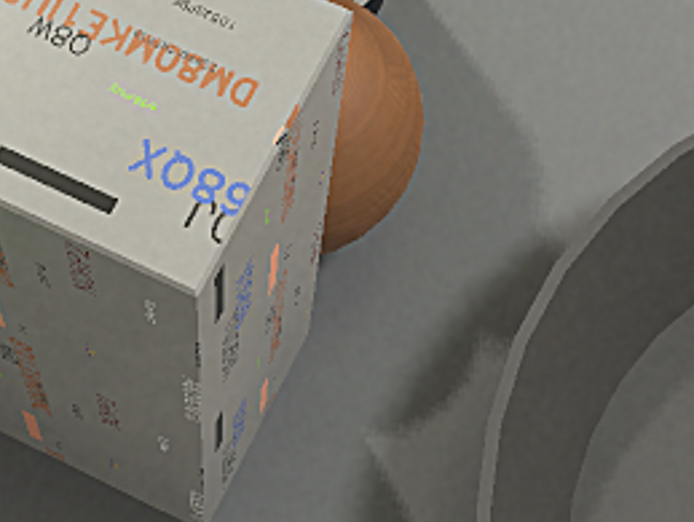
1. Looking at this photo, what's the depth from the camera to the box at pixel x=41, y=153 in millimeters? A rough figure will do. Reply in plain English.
That's 288 millimetres.
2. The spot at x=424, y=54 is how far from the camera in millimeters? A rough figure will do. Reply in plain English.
Around 481 millimetres.
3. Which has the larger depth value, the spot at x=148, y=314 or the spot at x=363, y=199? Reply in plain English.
The spot at x=363, y=199 is further.
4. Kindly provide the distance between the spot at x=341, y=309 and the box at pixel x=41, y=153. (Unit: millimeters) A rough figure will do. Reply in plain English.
roughly 173 millimetres
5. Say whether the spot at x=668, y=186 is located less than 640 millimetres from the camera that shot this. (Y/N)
Y
